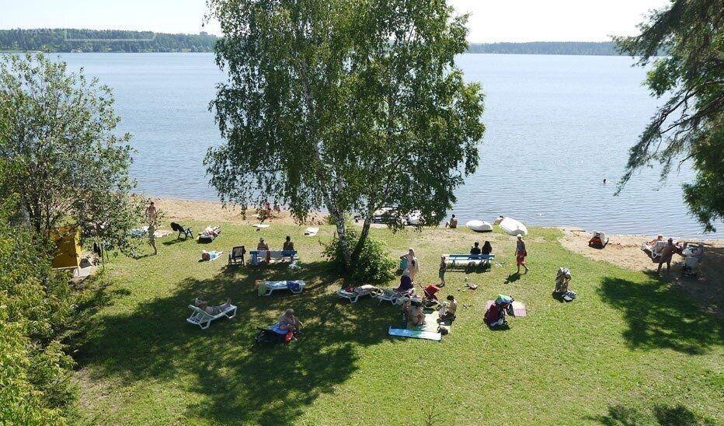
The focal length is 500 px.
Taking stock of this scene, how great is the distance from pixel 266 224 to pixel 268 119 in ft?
43.8

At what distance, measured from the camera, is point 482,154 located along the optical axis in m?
68.5

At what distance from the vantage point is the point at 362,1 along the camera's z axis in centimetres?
1911

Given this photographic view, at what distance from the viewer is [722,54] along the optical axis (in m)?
16.1

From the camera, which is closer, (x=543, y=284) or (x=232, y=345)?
(x=232, y=345)

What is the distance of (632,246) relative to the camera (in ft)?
90.0

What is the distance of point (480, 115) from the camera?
2011cm

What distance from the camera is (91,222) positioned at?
57.9 ft

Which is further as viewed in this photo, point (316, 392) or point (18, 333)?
point (316, 392)

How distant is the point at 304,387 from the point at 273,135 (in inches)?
393

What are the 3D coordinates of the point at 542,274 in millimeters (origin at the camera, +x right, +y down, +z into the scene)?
(7796, 2632, 21766)

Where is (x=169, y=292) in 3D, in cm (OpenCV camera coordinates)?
(-740, 306, 1941)

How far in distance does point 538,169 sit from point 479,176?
29.1 feet

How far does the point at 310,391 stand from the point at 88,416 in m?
5.26

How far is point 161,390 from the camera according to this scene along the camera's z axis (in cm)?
1300

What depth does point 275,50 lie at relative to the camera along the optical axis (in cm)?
1836

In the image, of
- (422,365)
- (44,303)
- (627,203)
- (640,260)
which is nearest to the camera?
(44,303)

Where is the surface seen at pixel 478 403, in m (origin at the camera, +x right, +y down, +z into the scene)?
(2.94, 4.78, 12.69)

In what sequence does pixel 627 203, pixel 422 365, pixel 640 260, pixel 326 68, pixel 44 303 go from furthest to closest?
1. pixel 627 203
2. pixel 640 260
3. pixel 326 68
4. pixel 422 365
5. pixel 44 303

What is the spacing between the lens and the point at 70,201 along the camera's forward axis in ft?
56.9

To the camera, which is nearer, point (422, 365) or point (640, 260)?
point (422, 365)

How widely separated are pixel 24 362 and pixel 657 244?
2685 centimetres

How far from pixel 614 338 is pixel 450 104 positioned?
1010 cm
